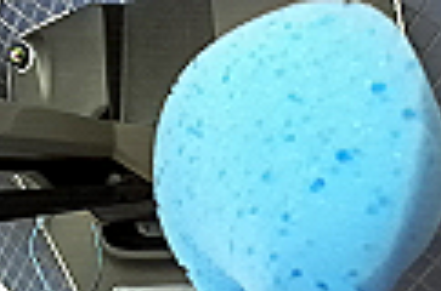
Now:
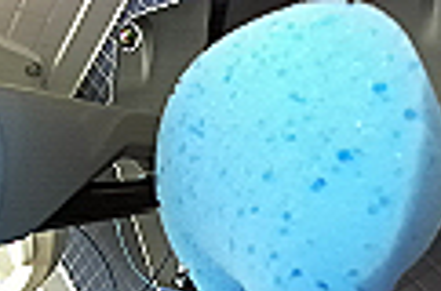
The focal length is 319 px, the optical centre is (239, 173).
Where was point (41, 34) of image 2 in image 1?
out of view
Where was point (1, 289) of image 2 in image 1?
out of view
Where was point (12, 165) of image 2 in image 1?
out of view
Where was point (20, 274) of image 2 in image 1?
out of view
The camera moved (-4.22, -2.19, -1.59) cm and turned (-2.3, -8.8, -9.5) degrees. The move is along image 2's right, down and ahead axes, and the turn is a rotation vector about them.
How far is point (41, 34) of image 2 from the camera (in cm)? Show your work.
Same point in image 1: out of view, so can't triangulate
Estimated depth ≈ 103.0 cm
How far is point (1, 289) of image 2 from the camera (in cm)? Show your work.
Same point in image 1: out of view, so can't triangulate
Estimated depth ≈ 65.1 cm
